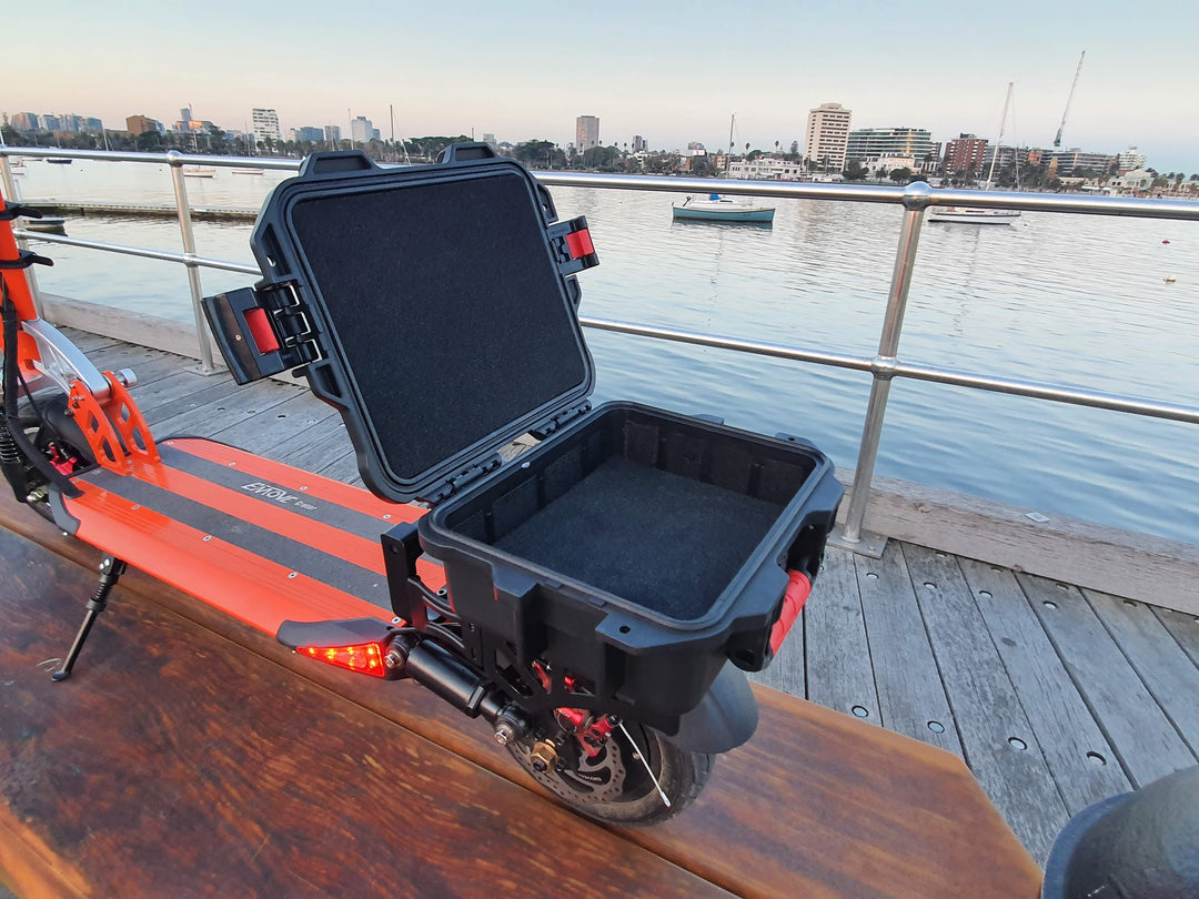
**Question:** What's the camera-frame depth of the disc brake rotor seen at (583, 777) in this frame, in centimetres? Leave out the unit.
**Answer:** 67.1

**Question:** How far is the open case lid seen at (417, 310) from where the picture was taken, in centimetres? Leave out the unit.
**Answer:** 66.4

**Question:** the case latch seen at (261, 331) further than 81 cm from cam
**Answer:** No.

